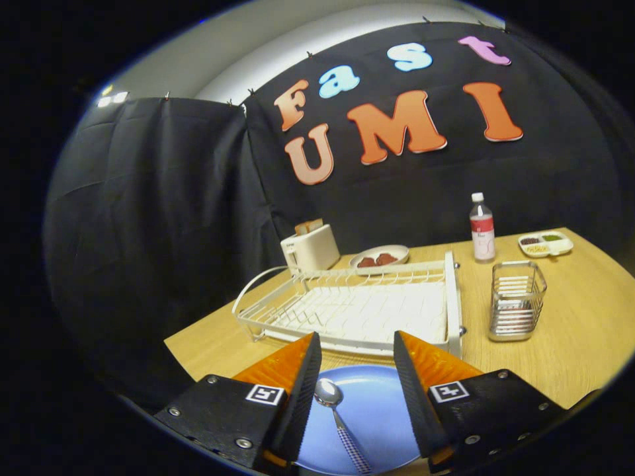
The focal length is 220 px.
distance from the bottle near (482, 227) to the surface at (202, 151) is roughly one hundred twenty-five centimetres
The front-to-back separation from the white dish rack near (355, 308) back to the surface at (396, 93) is nineteen centimetres.
In camera coordinates, the surface at (287, 377) has a depth of nine centimetres.
The distance between the lens and the bottle near (482, 227) is thirty-eight centimetres.
The segment joining the surface at (487, 119) and the white dish rack near (355, 308) has a length of eighty-two centimetres.
In this photo, of the surface at (277, 162) and the surface at (487, 119), the more distant one is the surface at (277, 162).
